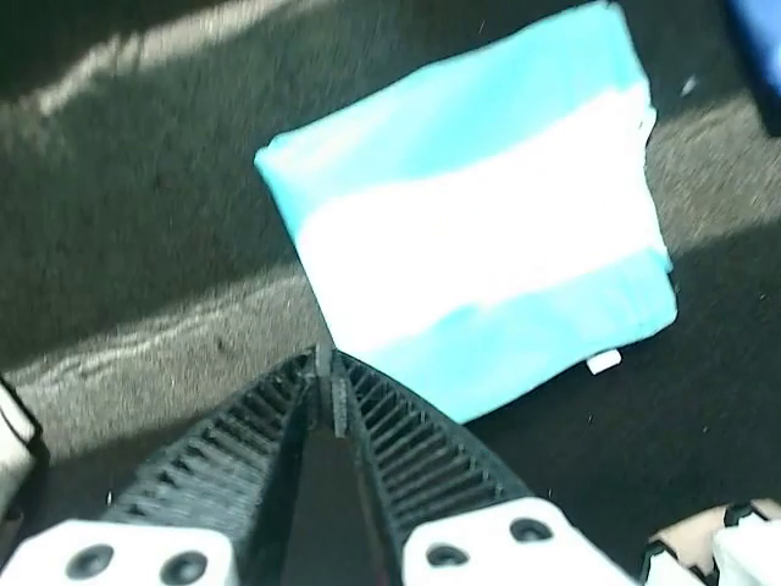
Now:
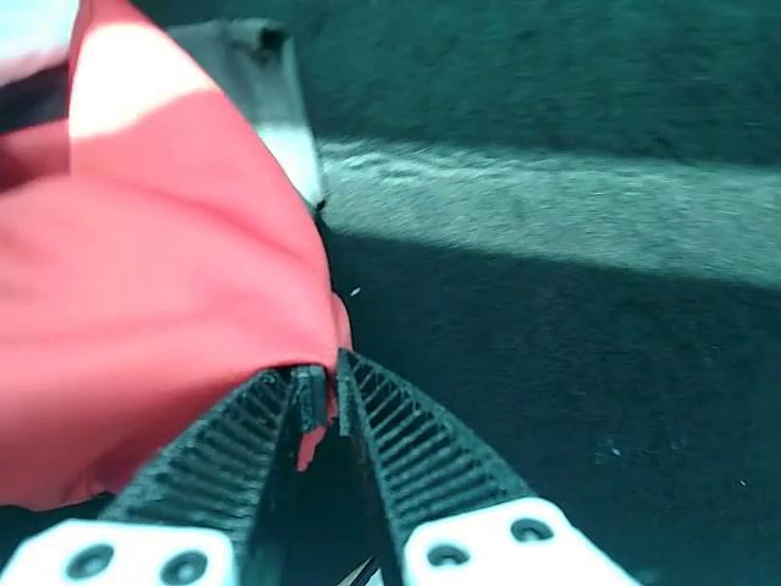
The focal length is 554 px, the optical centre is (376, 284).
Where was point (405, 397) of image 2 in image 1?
on the gripper
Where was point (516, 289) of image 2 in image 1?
hidden
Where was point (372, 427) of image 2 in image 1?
on the gripper
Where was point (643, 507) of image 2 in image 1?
hidden
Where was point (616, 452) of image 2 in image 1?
hidden
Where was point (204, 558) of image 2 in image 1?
on the gripper
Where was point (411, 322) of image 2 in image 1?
hidden
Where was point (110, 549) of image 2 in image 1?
on the gripper
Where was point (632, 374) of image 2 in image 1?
hidden
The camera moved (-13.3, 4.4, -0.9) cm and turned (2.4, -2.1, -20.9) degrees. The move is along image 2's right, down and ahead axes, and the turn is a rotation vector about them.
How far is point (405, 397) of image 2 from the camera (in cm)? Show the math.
Match in image 1: it moves with the camera, so can't triangulate
Depth by eye ≈ 11.2 cm
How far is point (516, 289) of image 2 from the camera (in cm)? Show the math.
Match in image 1: hidden, so can't triangulate
Depth by eye ≈ 28.4 cm
